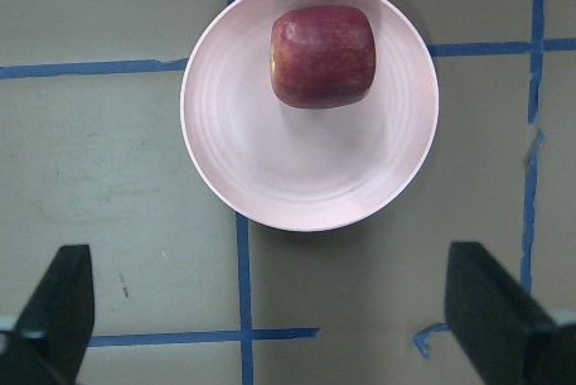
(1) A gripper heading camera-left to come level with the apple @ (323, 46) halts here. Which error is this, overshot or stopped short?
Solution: overshot
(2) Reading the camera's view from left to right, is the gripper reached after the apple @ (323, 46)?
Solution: no
